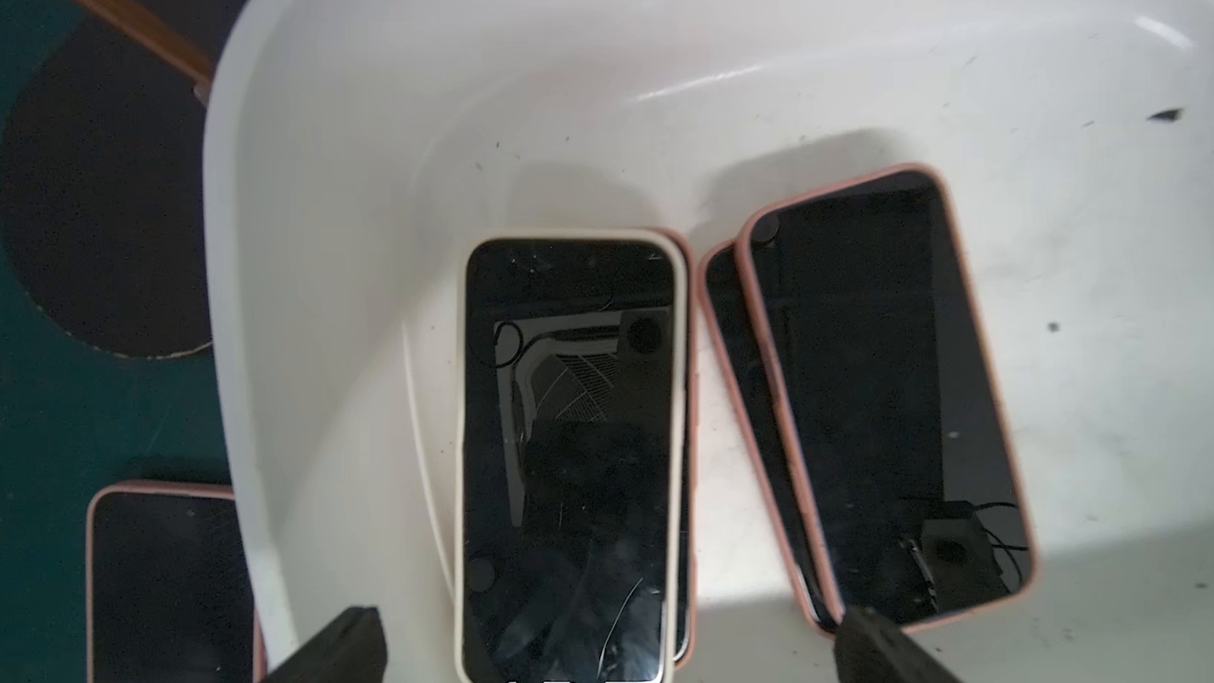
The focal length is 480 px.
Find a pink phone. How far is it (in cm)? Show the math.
Location: (849, 261)
Edges: (829, 187), (937, 617)
Apparent size = √((937 - 829)² + (617 - 187)²) = 443 px
Actual size ≈ 14.1 cm
Depth = focal length · actual size / apparent size = 480 · 14.1 / 443 = 15.3 cm
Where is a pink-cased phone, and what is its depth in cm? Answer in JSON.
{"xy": [816, 544], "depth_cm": 16.7}
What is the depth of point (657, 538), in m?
0.157
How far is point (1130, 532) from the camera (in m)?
0.183
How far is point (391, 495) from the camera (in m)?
0.165
